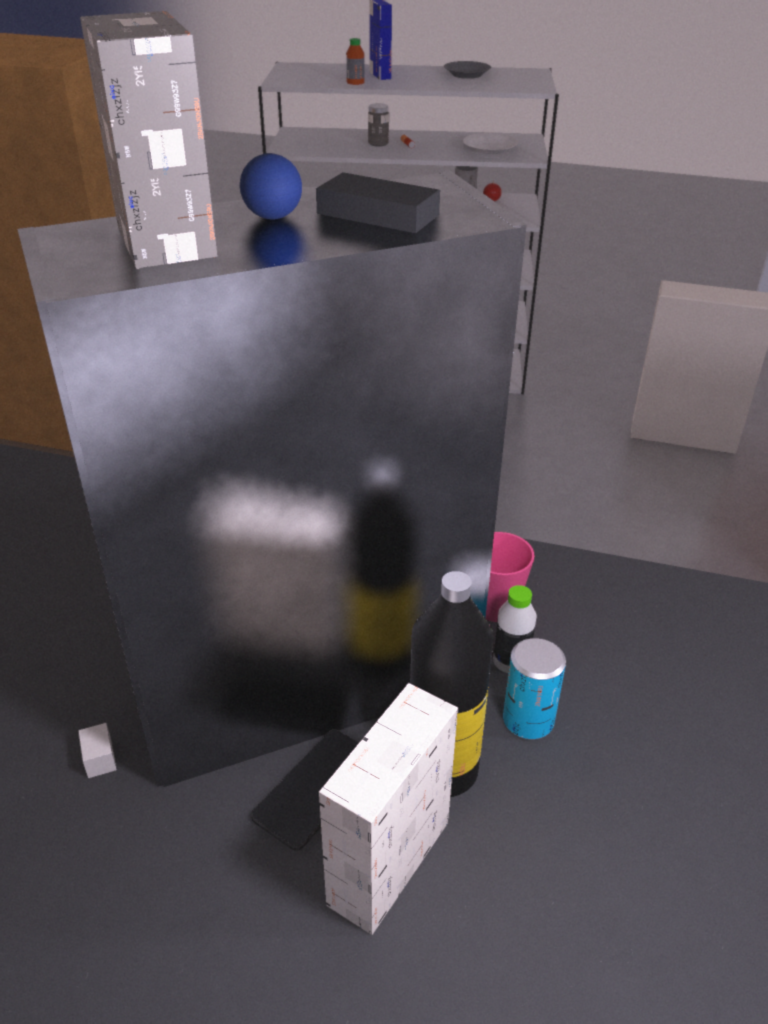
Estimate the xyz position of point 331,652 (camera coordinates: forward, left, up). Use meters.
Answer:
(1.075, 0.062, -0.165)

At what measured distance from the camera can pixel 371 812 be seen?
839 millimetres

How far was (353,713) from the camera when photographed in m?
1.159

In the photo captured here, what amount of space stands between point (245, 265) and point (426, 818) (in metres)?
0.599

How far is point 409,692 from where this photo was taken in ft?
3.116

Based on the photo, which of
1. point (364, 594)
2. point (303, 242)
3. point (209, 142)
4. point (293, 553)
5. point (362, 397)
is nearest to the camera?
point (303, 242)

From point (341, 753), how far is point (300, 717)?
0.225 feet

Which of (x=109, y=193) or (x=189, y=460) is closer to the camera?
(x=189, y=460)

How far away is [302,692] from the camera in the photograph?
43.19 inches

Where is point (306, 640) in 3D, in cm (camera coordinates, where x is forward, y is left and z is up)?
(104.6, 8.9, -14.7)

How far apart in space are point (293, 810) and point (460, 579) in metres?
0.360

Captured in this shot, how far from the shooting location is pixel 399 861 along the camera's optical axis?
0.951m

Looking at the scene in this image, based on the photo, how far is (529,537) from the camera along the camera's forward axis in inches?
99.87

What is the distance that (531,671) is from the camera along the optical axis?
108.7 centimetres

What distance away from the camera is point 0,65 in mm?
2139

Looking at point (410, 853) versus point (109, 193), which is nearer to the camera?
point (410, 853)

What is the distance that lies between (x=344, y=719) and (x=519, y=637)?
0.252 m

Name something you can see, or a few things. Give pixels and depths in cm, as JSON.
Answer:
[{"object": "phone", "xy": [300, 792], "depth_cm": 108.7}, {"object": "box", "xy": [378, 202], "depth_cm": 82.1}]
